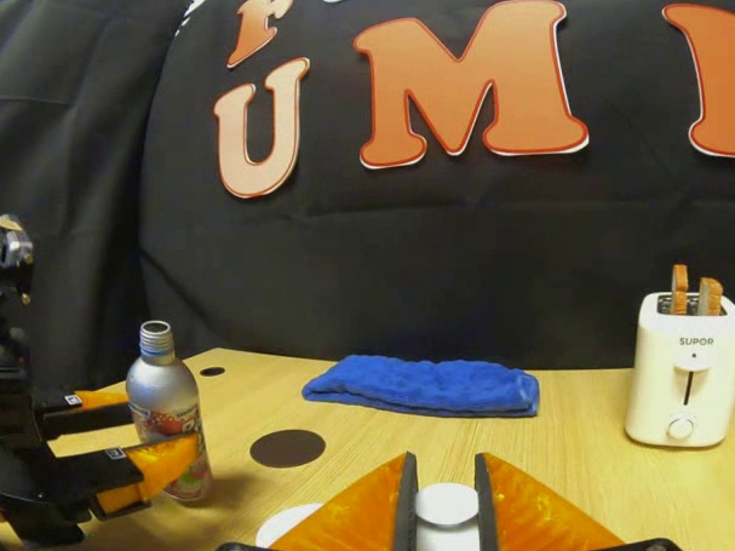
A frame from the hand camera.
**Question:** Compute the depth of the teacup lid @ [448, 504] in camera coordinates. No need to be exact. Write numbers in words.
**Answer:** Eleven centimetres

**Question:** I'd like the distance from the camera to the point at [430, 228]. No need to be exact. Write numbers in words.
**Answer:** Fifty-nine centimetres

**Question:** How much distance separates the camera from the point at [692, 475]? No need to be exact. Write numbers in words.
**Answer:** Twenty-one centimetres

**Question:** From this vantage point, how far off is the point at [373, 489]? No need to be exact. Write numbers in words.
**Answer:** Twelve centimetres

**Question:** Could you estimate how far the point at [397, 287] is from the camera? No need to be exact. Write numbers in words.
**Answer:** Sixty-five centimetres

